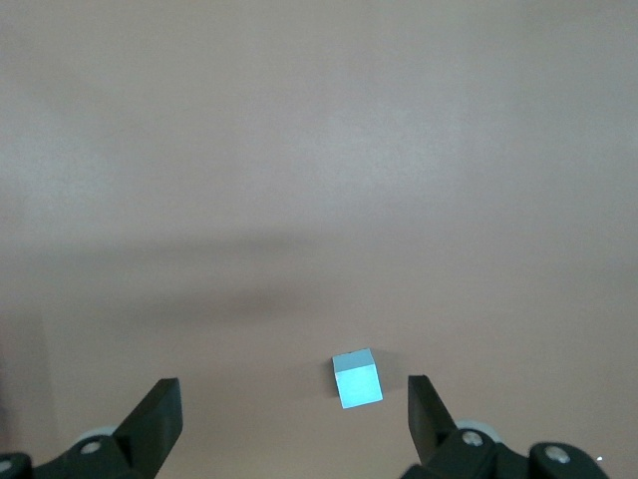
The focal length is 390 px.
* **far object the light blue cube seen at (357, 377) vs the point at (159, 395):** The light blue cube seen at (357, 377)
* **the point at (33, 73) depth:** 0.555 metres
* **the point at (452, 274) observed depth:** 0.604 metres
* **the point at (46, 390) camera distance:** 0.623 metres
* **depth reading for the point at (405, 286):** 0.606 metres
